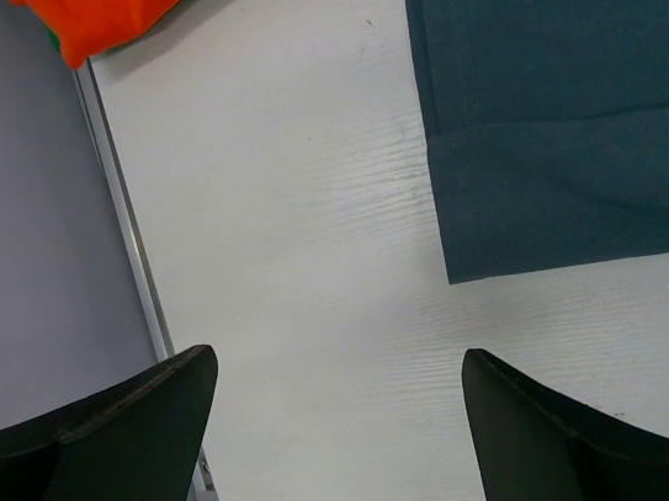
Robot, is the cloth at (589, 122) under 10 inches from your finger tips?
Answer:
Yes.
